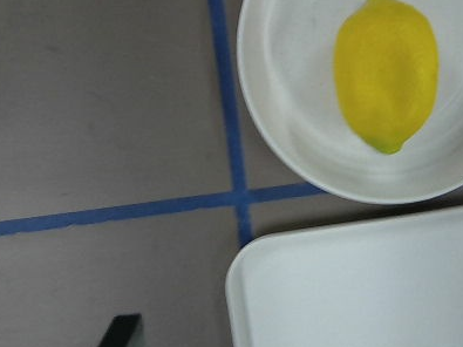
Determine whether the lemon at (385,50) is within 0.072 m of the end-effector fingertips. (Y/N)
N
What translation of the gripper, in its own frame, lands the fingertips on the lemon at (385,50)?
right by 0.053 m, up by 0.084 m, forward by 0.150 m
